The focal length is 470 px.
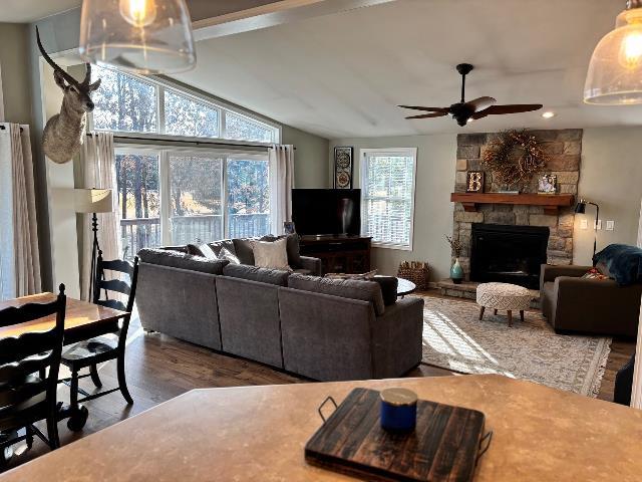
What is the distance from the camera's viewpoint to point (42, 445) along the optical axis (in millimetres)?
2895

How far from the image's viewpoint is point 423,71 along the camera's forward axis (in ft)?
15.9

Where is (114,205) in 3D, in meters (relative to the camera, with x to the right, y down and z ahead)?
(-2.38, -0.41, 5.49)

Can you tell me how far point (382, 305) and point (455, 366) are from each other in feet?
3.98

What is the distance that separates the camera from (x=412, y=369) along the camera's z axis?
4152 millimetres

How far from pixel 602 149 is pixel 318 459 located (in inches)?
249

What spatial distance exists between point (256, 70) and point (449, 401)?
496cm

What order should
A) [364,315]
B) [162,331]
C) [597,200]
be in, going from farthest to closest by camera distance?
[597,200] → [162,331] → [364,315]

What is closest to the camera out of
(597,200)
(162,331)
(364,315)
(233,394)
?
(233,394)

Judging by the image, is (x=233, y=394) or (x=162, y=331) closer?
(x=233, y=394)

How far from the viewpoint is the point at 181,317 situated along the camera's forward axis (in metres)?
4.60

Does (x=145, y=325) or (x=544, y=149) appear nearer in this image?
(x=145, y=325)

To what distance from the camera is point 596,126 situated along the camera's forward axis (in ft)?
19.7

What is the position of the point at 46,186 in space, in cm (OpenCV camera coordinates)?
(-269, -54, 465)

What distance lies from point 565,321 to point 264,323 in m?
3.33

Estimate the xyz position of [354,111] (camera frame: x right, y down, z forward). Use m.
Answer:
(0.47, -1.79, 6.59)

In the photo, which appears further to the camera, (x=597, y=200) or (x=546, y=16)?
(x=597, y=200)

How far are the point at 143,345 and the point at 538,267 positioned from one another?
5.20 metres

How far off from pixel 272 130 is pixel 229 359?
14.3 feet

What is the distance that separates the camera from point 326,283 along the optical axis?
11.9 ft

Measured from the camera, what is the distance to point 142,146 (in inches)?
230

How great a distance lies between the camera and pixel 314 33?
4398mm

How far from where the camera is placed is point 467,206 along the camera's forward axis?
22.9ft
